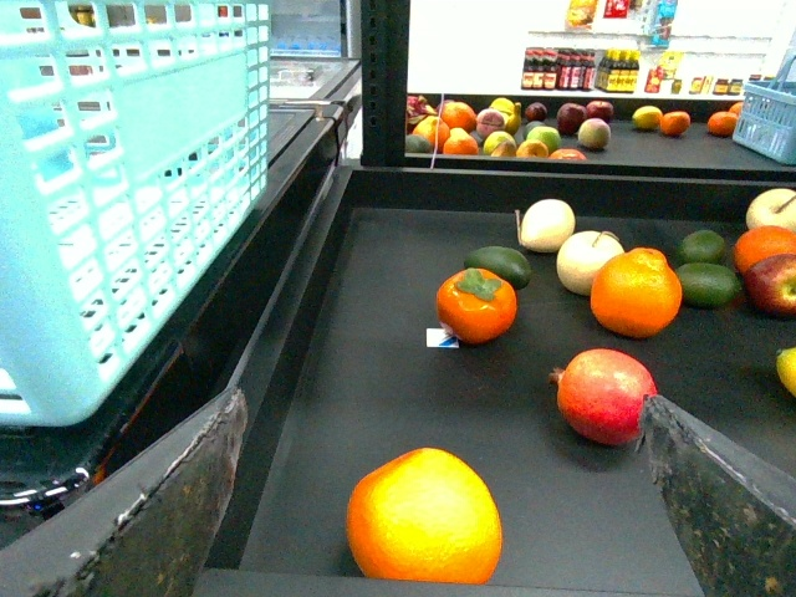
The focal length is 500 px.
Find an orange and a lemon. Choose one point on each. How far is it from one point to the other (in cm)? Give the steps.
Orange: pixel (425, 516), depth: about 29.0 cm
Lemon: pixel (786, 370), depth: about 50.0 cm
Gap in the image plane: about 38.4 cm
Depth gap = 50.0 - 29.0 = 21.0 cm
Total distance = sqrt(gap in the image plane^2 + depth gap^2) = sqrt(38.4^2 + 21.0^2) = 43.8 cm
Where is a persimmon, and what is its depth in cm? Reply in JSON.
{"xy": [475, 305], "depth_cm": 54.7}
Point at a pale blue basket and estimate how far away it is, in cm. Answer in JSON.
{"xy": [124, 185], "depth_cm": 23.2}
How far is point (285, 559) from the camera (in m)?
0.35
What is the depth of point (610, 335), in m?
0.60
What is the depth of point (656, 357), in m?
0.56
